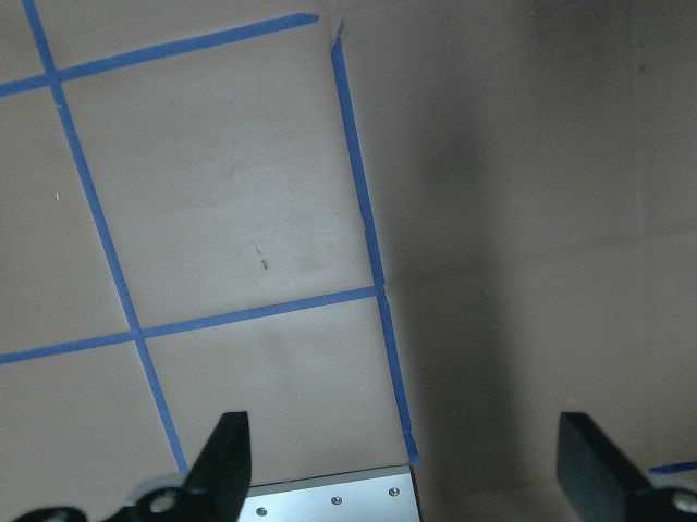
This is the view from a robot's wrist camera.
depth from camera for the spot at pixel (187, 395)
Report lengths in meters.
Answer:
0.500 meters.
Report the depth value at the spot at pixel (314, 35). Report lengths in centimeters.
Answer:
Roughly 40.8 centimeters from the viewpoint.
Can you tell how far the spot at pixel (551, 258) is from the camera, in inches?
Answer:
17.9 inches, roughly.
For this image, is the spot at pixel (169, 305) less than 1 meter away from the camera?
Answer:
Yes.
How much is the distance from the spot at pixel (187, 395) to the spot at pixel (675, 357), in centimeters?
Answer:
roughly 46.9 centimeters
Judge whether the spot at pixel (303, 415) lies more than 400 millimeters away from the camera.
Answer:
Yes.
